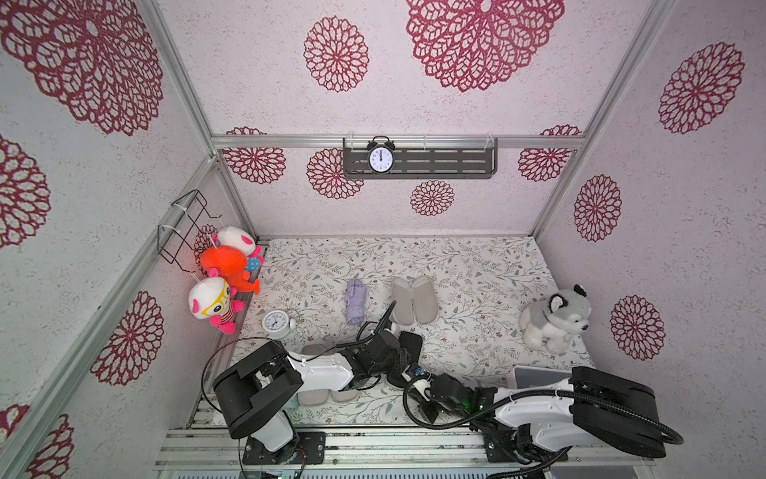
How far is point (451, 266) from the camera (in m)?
1.146
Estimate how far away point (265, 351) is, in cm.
48.7
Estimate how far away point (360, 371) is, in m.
0.651
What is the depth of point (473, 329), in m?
0.977
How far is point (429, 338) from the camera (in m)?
0.957
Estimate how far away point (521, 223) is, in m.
1.247
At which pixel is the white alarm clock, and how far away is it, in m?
(276, 323), 0.946 m
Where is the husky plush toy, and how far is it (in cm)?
(549, 325), 86.0 cm
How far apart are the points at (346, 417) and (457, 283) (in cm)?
58.8
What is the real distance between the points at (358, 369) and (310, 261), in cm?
61.6
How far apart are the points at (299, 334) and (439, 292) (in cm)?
50.4
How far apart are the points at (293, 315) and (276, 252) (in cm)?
31.7
